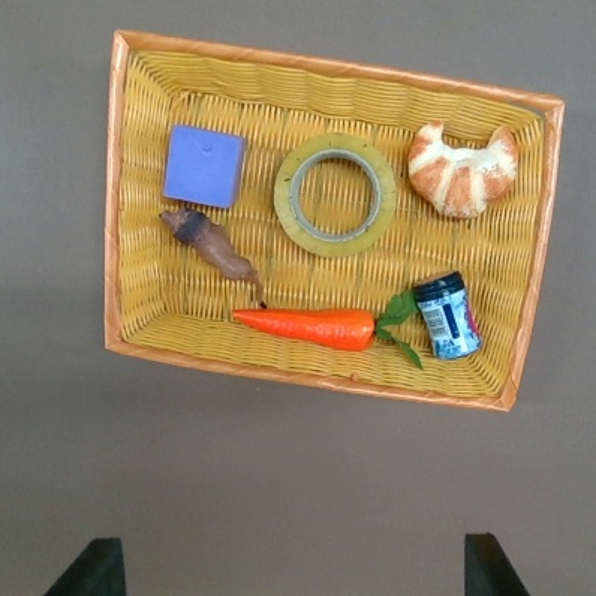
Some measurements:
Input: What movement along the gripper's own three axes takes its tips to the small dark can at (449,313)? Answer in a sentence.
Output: In gripper coordinates, the offset from the fingertips to the small dark can at (449,313) is 124 millimeters right, 33 millimeters up and 389 millimeters forward.
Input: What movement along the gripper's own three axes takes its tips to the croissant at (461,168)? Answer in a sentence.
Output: In gripper coordinates, the offset from the fingertips to the croissant at (461,168) is 129 millimeters right, 165 millimeters up and 377 millimeters forward.
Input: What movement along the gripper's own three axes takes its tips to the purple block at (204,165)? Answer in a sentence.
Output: In gripper coordinates, the offset from the fingertips to the purple block at (204,165) is 100 millimeters left, 166 millimeters up and 368 millimeters forward.
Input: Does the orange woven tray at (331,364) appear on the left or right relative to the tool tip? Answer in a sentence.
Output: The orange woven tray at (331,364) lies to the gripper's right.
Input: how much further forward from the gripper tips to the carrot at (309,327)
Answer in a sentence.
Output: Depth-wise, along the approach, the carrot at (309,327) lies in front of the fingers by 413 millimeters.
